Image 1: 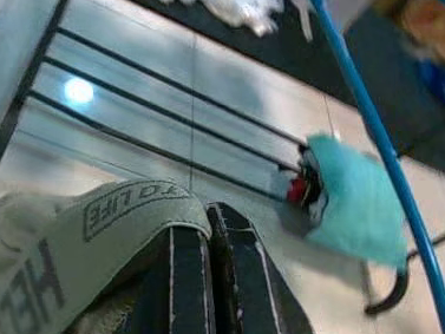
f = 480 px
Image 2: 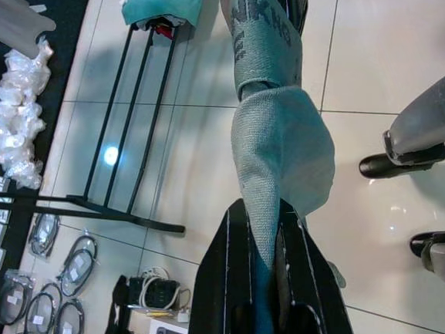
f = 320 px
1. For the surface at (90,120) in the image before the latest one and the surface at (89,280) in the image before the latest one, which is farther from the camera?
The surface at (90,120) in the image before the latest one
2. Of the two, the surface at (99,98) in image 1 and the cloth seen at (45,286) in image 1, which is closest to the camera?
The cloth seen at (45,286) in image 1
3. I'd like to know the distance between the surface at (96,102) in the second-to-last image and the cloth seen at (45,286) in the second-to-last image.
957 millimetres
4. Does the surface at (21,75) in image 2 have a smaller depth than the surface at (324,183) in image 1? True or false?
False
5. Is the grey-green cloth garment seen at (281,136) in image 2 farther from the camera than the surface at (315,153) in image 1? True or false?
False
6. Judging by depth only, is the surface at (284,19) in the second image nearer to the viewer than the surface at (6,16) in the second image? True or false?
True
